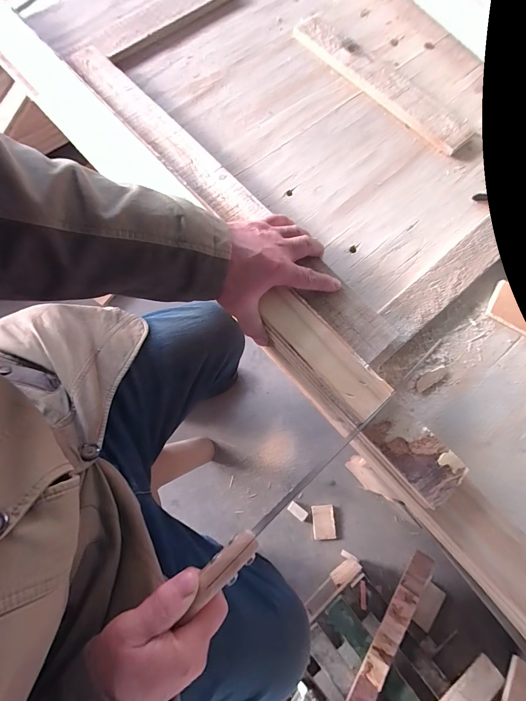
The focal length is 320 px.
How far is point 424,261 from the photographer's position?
0.456 m

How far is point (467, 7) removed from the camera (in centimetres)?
73.3

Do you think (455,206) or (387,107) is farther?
(387,107)

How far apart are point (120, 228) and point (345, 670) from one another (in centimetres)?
95.9

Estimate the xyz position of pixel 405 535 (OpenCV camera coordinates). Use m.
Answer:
(0.393, 0.513, 0.898)

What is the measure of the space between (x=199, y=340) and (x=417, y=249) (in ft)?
1.160

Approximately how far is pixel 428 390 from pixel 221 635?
402 millimetres

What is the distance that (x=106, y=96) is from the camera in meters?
0.485

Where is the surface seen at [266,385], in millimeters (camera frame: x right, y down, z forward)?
(10, 108, 1002)

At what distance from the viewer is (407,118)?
52.9 cm

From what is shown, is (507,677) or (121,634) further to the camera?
(507,677)

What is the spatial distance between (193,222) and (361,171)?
1.063 ft

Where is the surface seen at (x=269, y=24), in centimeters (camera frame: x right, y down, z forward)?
(1.3, -60.5, 60.3)

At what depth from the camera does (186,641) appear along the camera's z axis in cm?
25.4

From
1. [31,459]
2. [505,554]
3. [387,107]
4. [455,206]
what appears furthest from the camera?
[387,107]

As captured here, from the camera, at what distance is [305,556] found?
2.845 ft

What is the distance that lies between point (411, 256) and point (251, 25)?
53.5cm

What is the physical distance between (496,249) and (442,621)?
37.79 inches

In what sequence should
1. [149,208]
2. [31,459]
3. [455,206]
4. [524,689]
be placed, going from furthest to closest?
[524,689] → [455,206] → [149,208] → [31,459]

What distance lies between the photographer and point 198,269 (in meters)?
0.330

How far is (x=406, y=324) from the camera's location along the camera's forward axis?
0.409m

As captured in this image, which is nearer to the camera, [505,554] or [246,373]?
[505,554]

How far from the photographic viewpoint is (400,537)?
35.31 inches
